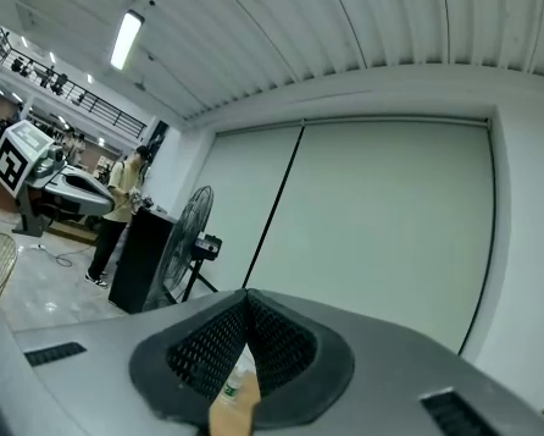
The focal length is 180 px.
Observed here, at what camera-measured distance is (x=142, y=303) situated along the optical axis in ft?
4.830

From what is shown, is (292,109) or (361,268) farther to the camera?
(292,109)

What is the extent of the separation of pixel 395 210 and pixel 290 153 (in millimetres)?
1153

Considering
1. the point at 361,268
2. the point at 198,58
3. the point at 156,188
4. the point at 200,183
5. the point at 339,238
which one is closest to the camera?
the point at 361,268

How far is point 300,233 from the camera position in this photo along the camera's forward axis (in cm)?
158.8

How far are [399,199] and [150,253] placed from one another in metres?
2.122

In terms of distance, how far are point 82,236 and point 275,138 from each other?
127.38 inches

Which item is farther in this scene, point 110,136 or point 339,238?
point 110,136

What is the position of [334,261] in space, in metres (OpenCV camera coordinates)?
(0.476, 0.334, 1.370)

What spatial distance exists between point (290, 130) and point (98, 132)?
809.4cm

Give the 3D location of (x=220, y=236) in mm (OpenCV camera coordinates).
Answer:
(-611, 223, 2129)

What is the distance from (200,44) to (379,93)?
1869 millimetres

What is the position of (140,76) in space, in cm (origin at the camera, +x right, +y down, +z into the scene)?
(-209.9, -230.0, 205.1)

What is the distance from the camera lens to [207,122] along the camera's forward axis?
269.2cm

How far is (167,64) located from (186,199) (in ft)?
6.793

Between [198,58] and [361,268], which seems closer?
[361,268]

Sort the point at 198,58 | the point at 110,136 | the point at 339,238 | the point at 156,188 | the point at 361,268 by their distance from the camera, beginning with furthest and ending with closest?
the point at 110,136 → the point at 156,188 → the point at 198,58 → the point at 339,238 → the point at 361,268

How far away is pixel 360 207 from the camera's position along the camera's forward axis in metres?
1.368

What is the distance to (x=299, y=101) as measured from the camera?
1.693 m

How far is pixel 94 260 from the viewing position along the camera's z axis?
1.445 metres

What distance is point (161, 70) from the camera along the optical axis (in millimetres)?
1895

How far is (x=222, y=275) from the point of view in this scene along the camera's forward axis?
1.940m

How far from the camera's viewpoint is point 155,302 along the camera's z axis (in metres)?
1.632
